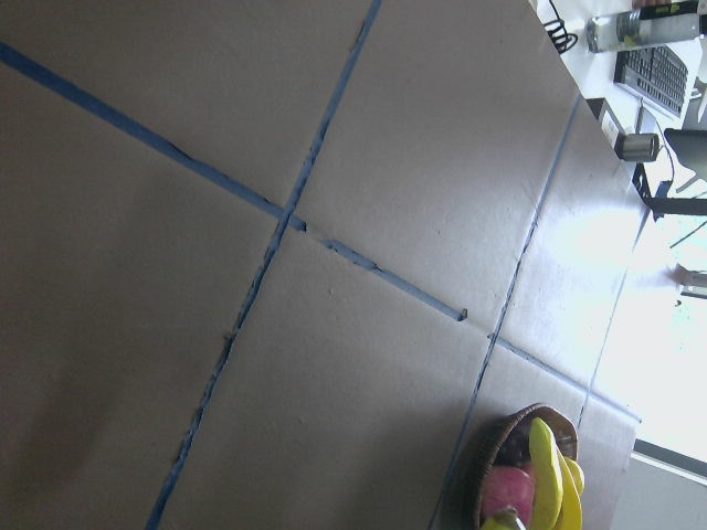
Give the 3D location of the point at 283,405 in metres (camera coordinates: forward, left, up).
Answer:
(0.463, 0.064, -0.124)

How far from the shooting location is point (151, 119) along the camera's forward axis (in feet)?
1.14

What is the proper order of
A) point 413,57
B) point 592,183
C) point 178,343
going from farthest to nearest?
point 592,183 > point 413,57 > point 178,343

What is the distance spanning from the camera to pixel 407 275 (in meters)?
0.56

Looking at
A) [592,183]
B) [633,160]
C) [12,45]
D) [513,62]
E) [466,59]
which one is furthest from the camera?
[633,160]

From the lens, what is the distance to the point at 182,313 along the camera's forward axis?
1.254ft

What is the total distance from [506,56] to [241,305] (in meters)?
0.45

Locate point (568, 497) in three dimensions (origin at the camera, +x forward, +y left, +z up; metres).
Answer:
(0.739, -0.309, -0.331)

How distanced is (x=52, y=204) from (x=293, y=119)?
0.20m

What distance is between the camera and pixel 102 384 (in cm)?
35.0

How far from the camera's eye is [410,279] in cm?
56.1

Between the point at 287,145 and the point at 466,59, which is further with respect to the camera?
the point at 466,59

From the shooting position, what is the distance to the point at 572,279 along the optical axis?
0.85 meters

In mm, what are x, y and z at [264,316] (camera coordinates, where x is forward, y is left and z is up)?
(434, 76, -41)

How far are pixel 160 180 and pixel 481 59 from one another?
0.41 meters

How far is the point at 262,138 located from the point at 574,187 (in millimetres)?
581

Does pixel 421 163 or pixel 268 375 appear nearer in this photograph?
pixel 268 375

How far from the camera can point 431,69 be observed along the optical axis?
53.4cm

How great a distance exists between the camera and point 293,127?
428 millimetres

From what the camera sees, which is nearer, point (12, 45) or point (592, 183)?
point (12, 45)

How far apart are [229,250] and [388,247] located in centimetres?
18.4

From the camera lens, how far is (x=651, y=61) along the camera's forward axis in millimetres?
1183

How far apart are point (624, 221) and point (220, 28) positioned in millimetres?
866
